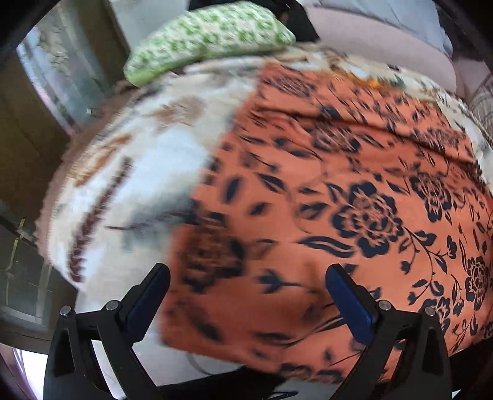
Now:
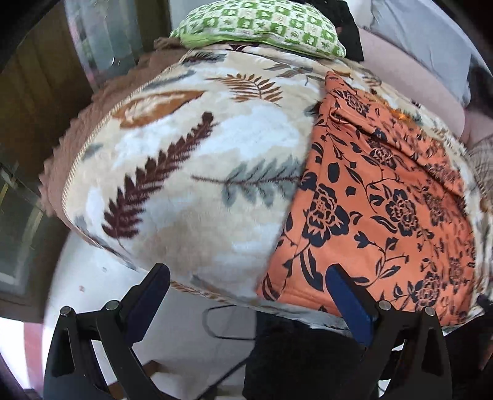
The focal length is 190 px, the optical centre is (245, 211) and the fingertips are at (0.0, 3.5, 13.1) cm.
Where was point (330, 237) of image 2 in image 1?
[216, 282]
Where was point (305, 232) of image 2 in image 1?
[184, 277]
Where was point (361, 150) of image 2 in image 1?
[291, 143]
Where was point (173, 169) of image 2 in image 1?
[96, 220]
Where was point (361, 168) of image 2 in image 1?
[289, 168]
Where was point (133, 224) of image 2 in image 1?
[79, 271]
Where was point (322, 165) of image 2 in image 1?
[214, 185]
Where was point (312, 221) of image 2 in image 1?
[191, 263]
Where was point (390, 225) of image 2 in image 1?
[338, 246]
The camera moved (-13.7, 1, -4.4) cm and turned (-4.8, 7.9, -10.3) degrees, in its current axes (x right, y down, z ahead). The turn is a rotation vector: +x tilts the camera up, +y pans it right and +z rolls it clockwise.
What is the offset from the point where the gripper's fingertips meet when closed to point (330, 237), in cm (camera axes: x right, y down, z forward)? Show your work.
In image 1: (216, 282)
Lens distortion: small
With the camera's turn undone = (216, 282) rotated by (4.8, -7.9, 10.3) degrees = (179, 258)
Shift in x = 179 - 330 = -151 px
Pixels from centre = 179 - 245 = -66 px
Depth = (focal length · move right - pixels from centre · move ahead) / shift = (190 · (-13.7) - (-66) · (-4.4)) / (-151) = (-2603 - 290.4) / (-151) = -2893.4 / (-151) = 19.2 cm
Right of the camera ≈ 9.3 cm
Down from the camera ≈ 2.9 cm
From the fingertips = (right, down, depth) - fingertips = (9.3, 2.9, 19.2) - (0.0, 3.5, 13.1) = (9.3, -0.6, 6.1) cm
Between the fingers? no
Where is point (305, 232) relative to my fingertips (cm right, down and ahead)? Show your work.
In image 1: (184, 277)
Lens distortion: small
With the camera's turn undone = (184, 277) rotated by (4.8, -7.9, 10.3) degrees = (145, 248)
Shift in x = 145 - 305 = -160 px
Pixels from centre = 145 - 245 = -100 px
Depth = (focal length · move right - pixels from centre · move ahead) / shift = (190 · (-13.7) - (-100) · (-4.4)) / (-160) = (-2603 - 440) / (-160) = -3043 / (-160) = 19.0 cm
Right of the camera ≈ 6.3 cm
Down from the camera ≈ 2.2 cm
From the fingertips = (right, down, depth) - fingertips = (6.3, 2.2, 19.0) - (0.0, 3.5, 13.1) = (6.3, -1.3, 5.9) cm
Between the fingers? no
